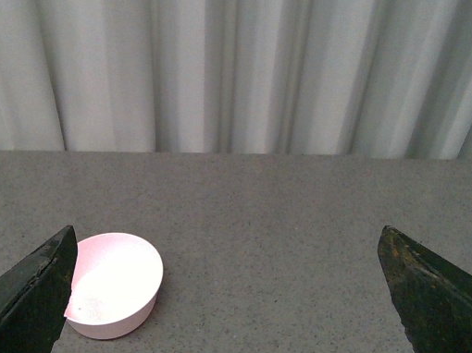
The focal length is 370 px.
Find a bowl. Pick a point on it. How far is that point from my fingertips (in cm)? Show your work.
Where the fingertips would meet: at (219, 235), depth ~ 10.0 cm
Bowl: at (118, 268), depth ~ 45.4 cm
Forward = object depth - fingertip depth = 45.4 - 10.0 = 35.4 cm
Right of the fingertips ~ -9.6 cm
Down from the fingertips ~ 12.1 cm
Distance = sqrt(forward**2 + right**2 + down**2) = sqrt(35.4**2 + (-9.6)**2 + 12.1**2) = 38.6 cm
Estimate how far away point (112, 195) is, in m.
0.587
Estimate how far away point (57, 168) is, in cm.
64.9
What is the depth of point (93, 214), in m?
0.548
